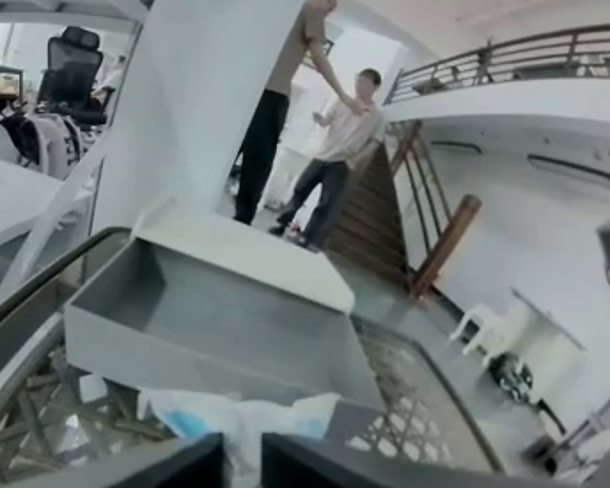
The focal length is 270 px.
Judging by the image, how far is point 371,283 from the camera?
2639mm

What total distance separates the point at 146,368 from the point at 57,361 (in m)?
0.077

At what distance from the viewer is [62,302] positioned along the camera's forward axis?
17.8cm

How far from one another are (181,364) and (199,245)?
133 mm

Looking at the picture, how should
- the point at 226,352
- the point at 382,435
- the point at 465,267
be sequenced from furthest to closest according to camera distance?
the point at 465,267 > the point at 382,435 > the point at 226,352

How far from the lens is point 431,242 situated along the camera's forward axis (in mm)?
3452

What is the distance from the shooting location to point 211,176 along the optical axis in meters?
0.434

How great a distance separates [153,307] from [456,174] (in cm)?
480.6

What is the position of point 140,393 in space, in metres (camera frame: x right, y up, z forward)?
(-0.117, -0.108, 0.150)

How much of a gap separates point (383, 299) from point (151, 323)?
94.00 inches

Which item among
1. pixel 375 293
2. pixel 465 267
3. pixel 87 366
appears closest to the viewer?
pixel 87 366

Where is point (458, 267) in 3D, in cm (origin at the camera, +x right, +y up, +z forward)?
(221.6, -25.5, 383.1)

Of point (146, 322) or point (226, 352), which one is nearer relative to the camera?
point (146, 322)

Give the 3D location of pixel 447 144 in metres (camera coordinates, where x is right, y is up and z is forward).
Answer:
(2.327, 1.640, 4.357)

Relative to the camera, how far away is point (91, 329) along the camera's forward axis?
11.9cm

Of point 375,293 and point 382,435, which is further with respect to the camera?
point 375,293

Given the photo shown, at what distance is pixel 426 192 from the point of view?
3.717 meters

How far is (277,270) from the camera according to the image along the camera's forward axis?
0.965ft

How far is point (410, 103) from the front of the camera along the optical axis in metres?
4.344

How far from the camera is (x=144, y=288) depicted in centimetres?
22.2

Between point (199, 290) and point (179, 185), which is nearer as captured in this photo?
point (199, 290)

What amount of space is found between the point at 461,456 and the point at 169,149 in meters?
0.645

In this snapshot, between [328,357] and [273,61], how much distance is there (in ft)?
1.414
